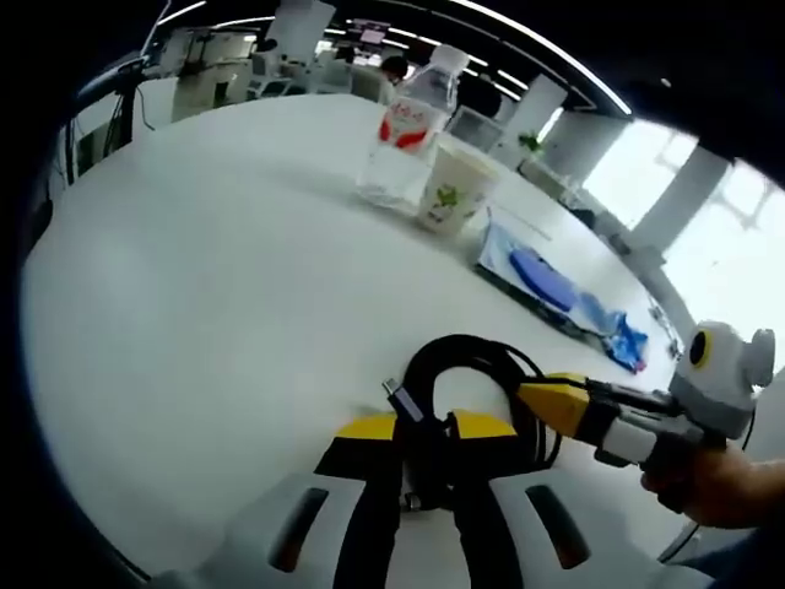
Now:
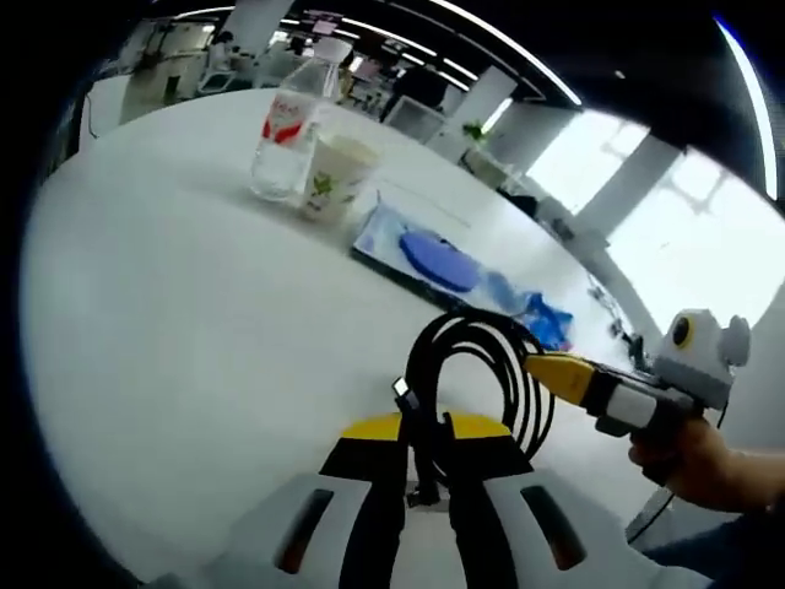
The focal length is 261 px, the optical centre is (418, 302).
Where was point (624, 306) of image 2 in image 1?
[677, 326]
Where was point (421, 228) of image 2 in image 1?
[523, 246]
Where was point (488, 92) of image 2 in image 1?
[539, 101]
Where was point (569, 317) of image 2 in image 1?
[644, 337]
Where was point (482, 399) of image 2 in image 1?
hidden
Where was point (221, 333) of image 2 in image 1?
[364, 350]
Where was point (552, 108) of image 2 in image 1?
[603, 117]
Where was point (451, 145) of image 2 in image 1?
[509, 155]
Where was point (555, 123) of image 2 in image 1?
[607, 133]
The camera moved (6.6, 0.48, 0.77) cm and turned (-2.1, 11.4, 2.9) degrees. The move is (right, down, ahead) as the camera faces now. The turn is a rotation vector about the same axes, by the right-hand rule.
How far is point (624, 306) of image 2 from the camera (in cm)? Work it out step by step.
In image 1: (677, 326)
Lens distortion: too large to triangulate
Depth by eye ~ 184.1 cm
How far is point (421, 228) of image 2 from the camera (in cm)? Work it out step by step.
In image 1: (523, 246)
Lens distortion: too large to triangulate
Depth by eye ~ 33.9 cm
